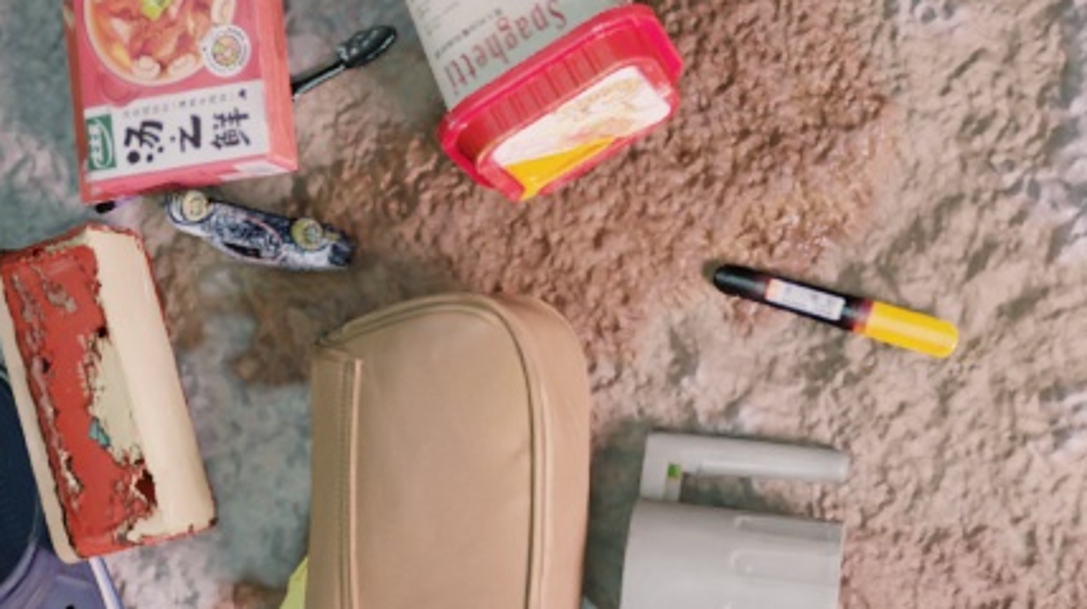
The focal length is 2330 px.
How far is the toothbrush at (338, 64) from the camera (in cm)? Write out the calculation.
Opposite edges: (93, 205), (397, 30)
Actual span across the line of sight ~ 18.4 cm
Span in the image = sqrt((397 - 93)**2 + (205 - 30)**2) = 351 px
Distance from the camera = focal length * actual span / span in the image = 2330 * 18.4 / 351 = 122.1 cm
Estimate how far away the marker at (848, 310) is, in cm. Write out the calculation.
Opposite edges: (707, 276), (958, 343)
Actual span across the line of sight ~ 12.9 cm
Span in the image = sqrt((958 - 707)**2 + (343 - 276)**2) = 260 px
Distance from the camera = focal length * actual span / span in the image = 2330 * 12.9 / 260 = 115.6 cm
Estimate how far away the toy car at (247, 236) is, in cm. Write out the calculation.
Opposite edges: (164, 212), (354, 258)
Actual span across the line of sight ~ 10.1 cm
Span in the image = sqrt((354 - 164)**2 + (258 - 212)**2) = 195 px
Distance from the camera = focal length * actual span / span in the image = 2330 * 10.1 / 195 = 120.7 cm
